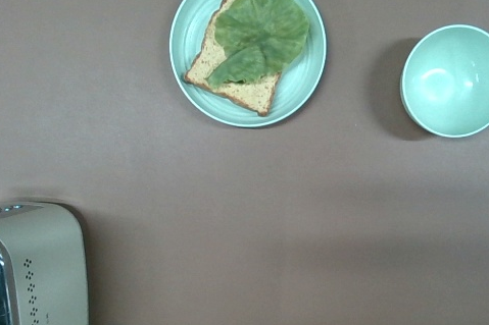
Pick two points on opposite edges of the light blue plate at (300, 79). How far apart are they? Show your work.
Actual size ≈ 19.9 cm
Edges: (169, 46), (326, 46)
Size in the image = 326 − 169 = 157 px
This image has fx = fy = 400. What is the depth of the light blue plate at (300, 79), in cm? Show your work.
Depth = focal length × actual size / size in the image = 400 × 19.9 / 157 = 50.7 cm
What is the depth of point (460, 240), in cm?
55.8
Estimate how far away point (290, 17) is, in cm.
49.1
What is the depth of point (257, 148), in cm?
53.8
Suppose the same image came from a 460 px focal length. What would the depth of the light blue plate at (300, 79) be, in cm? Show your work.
Depth = focal length × actual size / size in the image = 460 × 19.9 / 157 = 58.3 cm
